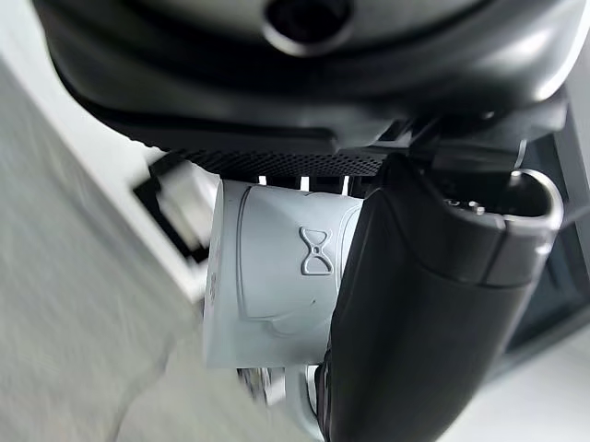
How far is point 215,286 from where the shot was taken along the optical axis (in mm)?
94

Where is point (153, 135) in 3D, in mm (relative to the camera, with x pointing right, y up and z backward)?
(-35, 22, -62)

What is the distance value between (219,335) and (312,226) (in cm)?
5.1

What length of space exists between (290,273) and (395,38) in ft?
0.253

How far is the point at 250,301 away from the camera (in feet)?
0.312

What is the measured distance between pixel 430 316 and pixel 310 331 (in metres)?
0.053

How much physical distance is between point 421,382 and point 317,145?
0.206ft

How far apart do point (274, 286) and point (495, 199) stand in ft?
0.231

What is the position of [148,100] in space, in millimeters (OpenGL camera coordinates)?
(-32, 26, -55)

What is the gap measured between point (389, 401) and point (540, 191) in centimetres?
6.3

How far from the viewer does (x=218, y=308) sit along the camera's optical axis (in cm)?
9.2

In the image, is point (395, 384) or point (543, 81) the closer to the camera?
point (543, 81)

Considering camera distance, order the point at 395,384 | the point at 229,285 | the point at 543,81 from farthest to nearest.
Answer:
1. the point at 229,285
2. the point at 395,384
3. the point at 543,81

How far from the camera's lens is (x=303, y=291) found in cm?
10.3

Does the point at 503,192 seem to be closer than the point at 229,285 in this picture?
Yes

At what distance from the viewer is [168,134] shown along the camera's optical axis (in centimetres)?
6.2

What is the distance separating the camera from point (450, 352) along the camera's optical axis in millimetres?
64

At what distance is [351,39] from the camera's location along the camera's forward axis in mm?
44

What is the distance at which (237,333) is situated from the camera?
0.096 m

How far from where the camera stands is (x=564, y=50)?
0.145ft

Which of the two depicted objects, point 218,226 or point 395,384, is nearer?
point 395,384

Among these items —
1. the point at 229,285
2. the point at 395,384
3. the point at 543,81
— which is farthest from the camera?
the point at 229,285

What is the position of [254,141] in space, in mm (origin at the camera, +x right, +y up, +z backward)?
(-12, 20, -62)
